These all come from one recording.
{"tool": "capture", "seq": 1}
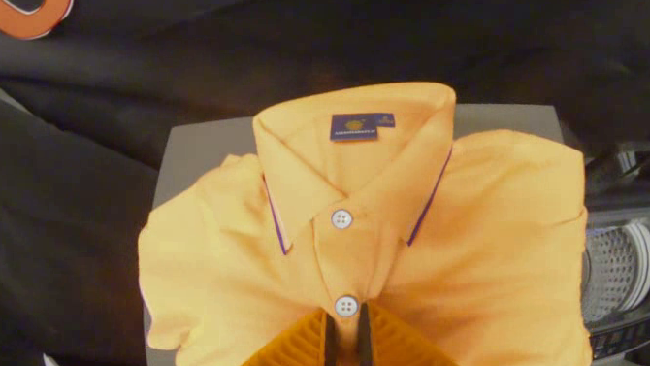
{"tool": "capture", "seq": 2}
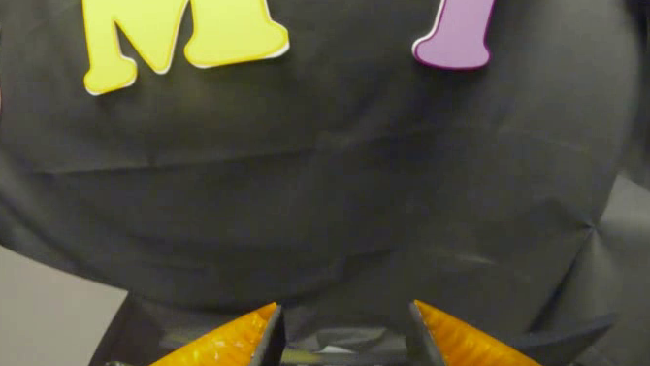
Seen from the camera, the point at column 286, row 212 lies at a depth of 55 cm.
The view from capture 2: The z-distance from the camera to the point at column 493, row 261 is 58 cm.
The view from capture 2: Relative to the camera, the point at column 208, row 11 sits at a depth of 34 cm.
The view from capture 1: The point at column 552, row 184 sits 16 cm from the camera.
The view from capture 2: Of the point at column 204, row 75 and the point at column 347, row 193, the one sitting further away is the point at column 347, row 193.
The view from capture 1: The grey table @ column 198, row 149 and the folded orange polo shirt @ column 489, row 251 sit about 30 cm from each other.
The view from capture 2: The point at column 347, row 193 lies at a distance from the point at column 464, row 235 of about 27 cm.
